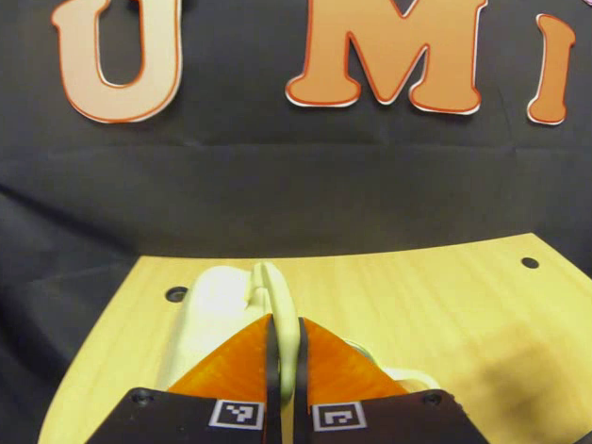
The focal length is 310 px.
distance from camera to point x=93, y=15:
334mm
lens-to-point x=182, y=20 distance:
371mm
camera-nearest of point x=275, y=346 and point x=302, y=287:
point x=275, y=346
